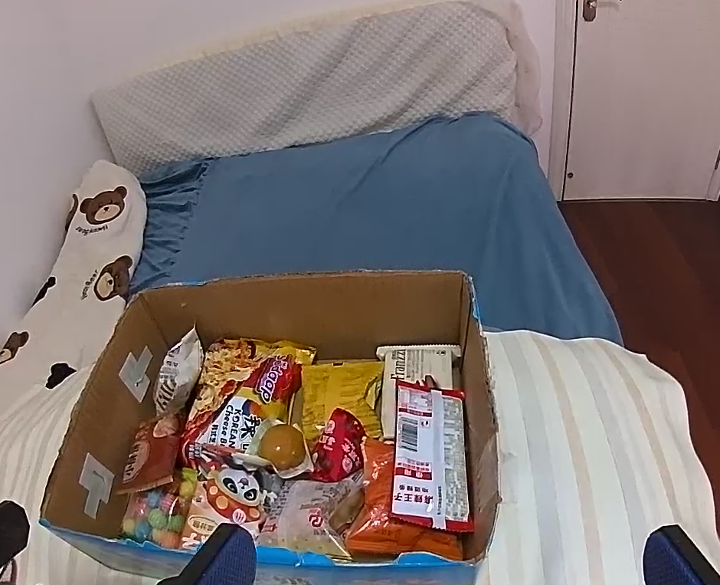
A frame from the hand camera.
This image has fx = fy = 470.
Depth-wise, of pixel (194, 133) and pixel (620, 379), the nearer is pixel (620, 379).
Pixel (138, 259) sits 4.5 feet from the camera.
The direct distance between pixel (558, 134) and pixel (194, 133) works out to 4.6 feet.
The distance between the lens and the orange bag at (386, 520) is 1.0 feet.
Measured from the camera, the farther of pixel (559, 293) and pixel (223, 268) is pixel (223, 268).
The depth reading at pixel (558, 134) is 5.7 feet.
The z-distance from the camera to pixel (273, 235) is 4.2 feet.
